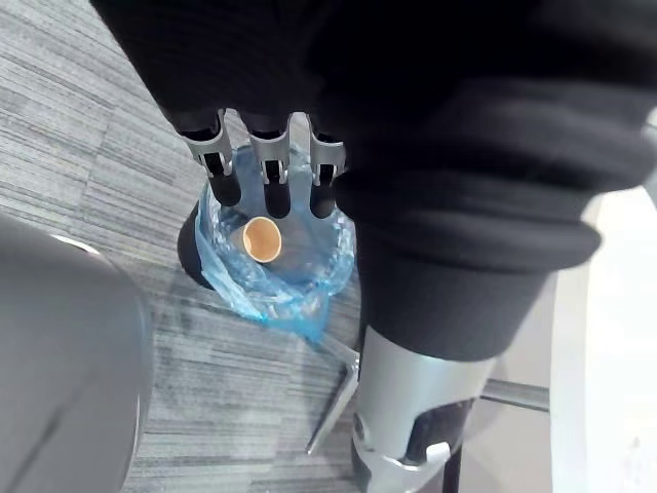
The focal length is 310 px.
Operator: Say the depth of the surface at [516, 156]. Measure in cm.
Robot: ~5.1 cm
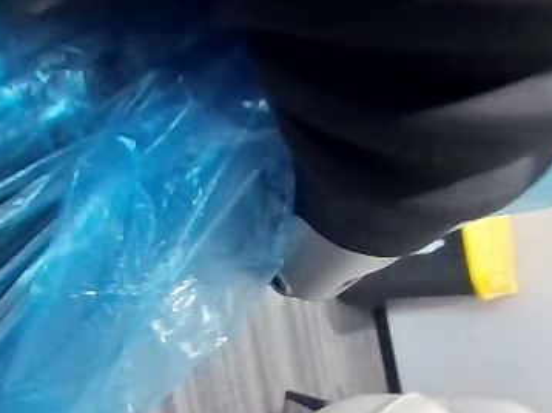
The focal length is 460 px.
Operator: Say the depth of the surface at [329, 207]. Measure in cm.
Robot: ~7.6 cm
